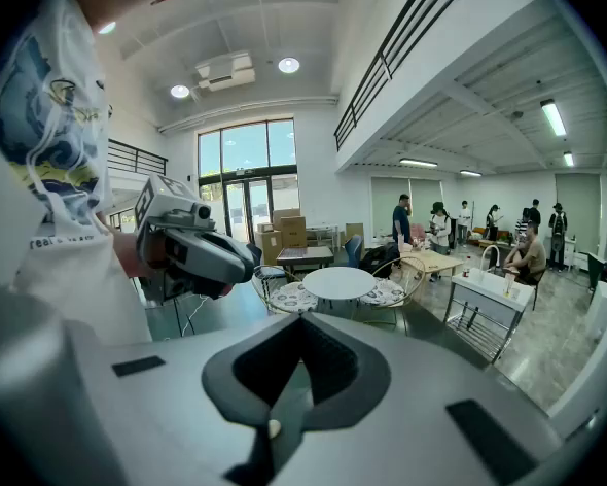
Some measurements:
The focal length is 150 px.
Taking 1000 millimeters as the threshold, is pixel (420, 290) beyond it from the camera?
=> yes
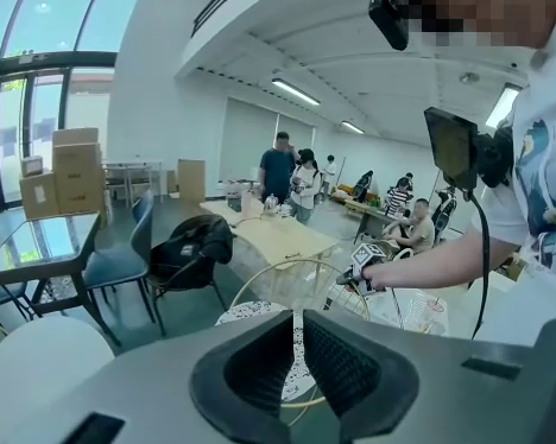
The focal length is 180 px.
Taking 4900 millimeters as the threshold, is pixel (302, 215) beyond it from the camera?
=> no
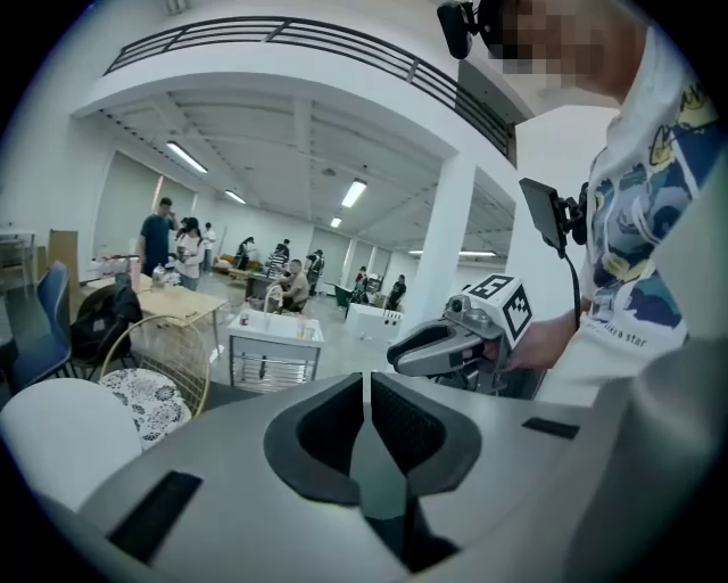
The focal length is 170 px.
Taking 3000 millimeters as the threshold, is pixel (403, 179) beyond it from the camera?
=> no
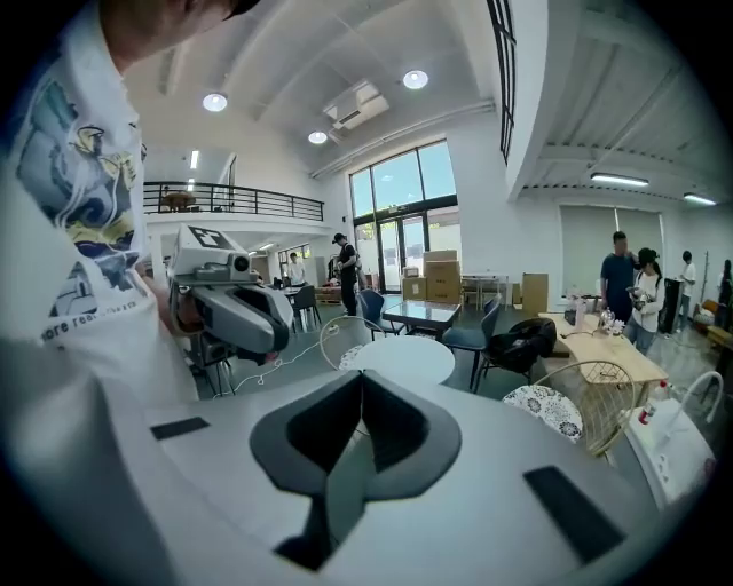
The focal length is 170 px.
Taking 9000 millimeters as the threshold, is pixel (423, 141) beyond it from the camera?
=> no
